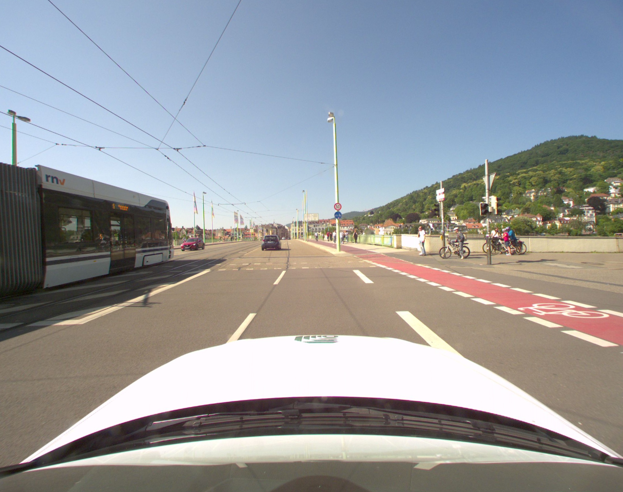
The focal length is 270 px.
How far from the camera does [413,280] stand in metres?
8.60

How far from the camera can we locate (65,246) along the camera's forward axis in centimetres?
821

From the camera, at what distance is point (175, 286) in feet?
26.9

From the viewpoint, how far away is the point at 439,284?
7.92 metres

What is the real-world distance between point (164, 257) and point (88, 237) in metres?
4.92

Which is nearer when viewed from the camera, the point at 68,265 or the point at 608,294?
the point at 608,294

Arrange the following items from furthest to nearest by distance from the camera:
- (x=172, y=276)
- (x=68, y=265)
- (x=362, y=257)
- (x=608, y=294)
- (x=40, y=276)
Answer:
(x=362, y=257), (x=172, y=276), (x=68, y=265), (x=40, y=276), (x=608, y=294)

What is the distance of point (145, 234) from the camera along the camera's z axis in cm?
1328

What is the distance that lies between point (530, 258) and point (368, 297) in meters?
12.2

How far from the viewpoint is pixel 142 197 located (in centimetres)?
1276

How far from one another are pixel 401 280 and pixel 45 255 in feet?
34.6

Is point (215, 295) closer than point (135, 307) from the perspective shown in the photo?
No

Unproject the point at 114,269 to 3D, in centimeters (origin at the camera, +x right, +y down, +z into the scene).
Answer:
(-774, 89, 1060)

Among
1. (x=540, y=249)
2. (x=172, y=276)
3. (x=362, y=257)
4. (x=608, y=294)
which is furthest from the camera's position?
(x=540, y=249)

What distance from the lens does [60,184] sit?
8010mm

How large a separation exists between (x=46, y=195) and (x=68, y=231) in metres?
1.14

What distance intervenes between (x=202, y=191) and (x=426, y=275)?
174 ft

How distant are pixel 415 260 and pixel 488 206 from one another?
13.6ft

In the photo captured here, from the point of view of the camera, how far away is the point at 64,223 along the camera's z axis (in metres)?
8.15

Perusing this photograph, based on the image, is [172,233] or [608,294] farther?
[172,233]

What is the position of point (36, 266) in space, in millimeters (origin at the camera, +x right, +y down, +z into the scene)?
(-7560, 539, 7454)

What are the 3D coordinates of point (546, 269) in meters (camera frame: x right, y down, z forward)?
(9.47, 0.91, 10.80)

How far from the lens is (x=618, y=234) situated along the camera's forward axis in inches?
882
